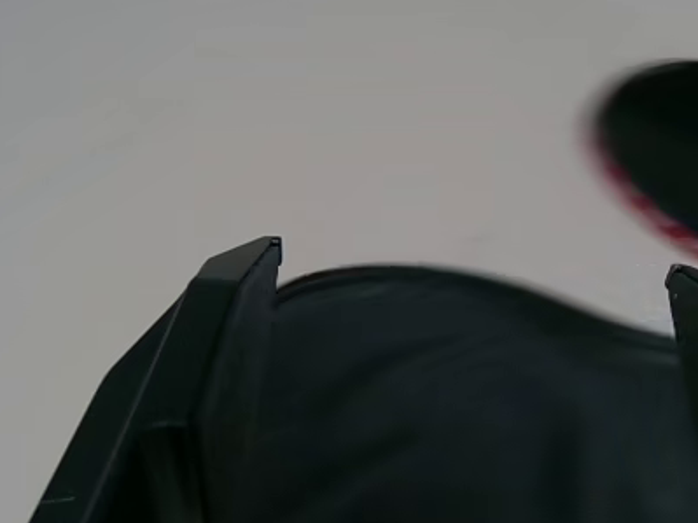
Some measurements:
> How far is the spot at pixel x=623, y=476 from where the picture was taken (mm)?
around 239 millimeters
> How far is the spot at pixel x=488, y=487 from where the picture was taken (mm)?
around 240 millimeters
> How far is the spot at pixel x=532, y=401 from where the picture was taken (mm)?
around 259 millimeters
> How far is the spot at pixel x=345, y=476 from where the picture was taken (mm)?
around 247 millimeters
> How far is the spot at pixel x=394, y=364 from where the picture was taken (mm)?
around 273 millimeters
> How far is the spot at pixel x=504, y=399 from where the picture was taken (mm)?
around 261 millimeters
